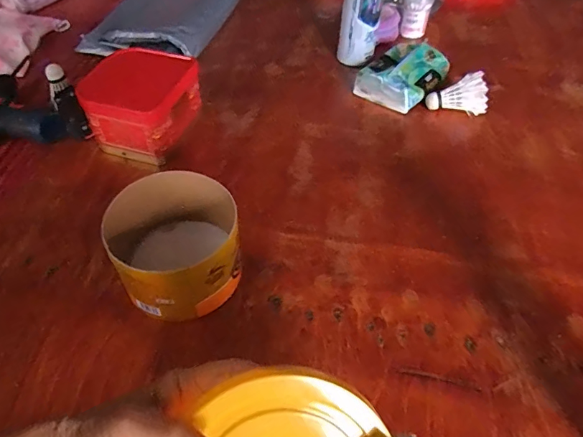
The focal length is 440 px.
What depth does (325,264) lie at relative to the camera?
52.8 centimetres

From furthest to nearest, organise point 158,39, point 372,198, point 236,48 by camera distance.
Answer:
point 236,48 → point 158,39 → point 372,198

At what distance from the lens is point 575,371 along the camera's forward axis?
1.501 ft

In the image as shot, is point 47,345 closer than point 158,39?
Yes

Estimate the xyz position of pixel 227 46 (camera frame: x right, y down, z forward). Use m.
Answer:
(-0.127, -0.342, 0.864)

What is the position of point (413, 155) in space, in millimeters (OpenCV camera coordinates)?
(176, -92, 666)

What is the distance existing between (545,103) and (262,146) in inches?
18.22

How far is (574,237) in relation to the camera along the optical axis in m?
0.568

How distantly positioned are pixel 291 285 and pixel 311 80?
0.431m

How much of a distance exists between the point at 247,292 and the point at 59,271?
9.16 inches

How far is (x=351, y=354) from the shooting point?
1.493 feet

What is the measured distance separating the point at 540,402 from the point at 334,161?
37.4 centimetres

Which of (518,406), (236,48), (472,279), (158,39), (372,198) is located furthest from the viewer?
(236,48)

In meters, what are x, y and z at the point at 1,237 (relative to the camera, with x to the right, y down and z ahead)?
(-0.386, 0.026, 0.548)

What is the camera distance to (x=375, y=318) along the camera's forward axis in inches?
19.08

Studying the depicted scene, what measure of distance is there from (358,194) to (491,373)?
26.0 centimetres

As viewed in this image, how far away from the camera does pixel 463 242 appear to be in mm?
557

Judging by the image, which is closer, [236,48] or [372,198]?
[372,198]

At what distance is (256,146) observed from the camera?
66.7 centimetres

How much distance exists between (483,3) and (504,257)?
72.9 centimetres

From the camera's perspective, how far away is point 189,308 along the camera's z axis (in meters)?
0.455

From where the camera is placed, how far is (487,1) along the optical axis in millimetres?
1022

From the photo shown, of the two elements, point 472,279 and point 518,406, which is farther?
point 472,279
